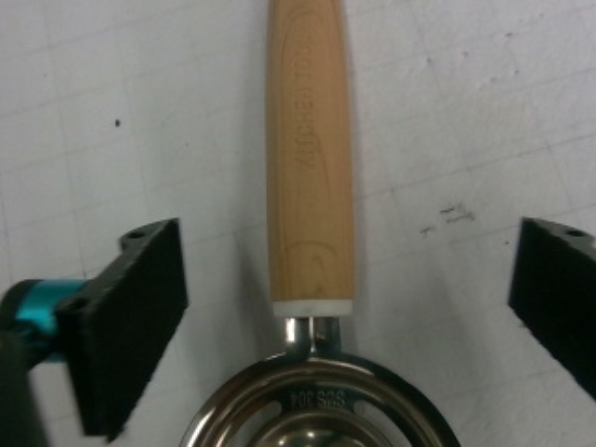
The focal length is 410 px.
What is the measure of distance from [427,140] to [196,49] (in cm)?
8.0

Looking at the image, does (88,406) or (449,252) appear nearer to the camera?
(88,406)

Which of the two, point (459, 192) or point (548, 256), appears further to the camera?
point (459, 192)

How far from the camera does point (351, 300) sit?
0.098 meters

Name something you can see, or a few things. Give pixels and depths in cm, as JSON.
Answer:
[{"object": "pale wooden handle", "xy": [311, 148], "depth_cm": 10.2}]

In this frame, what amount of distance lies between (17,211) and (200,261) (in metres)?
0.063

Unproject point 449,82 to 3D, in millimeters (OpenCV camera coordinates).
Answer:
(46, -43, 121)

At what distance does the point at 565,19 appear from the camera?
0.120 meters

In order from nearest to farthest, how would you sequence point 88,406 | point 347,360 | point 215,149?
point 88,406 → point 347,360 → point 215,149

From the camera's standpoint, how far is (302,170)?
10.1cm

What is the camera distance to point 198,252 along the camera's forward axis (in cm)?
12.2

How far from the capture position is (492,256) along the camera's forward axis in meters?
0.112

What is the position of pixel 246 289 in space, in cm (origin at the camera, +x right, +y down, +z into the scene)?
(-1.5, 1.9, 11.8)

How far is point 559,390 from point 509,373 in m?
0.013

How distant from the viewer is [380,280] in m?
0.114

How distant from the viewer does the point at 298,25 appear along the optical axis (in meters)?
0.112

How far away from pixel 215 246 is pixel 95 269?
3.8 cm

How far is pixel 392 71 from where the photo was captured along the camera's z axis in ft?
0.406
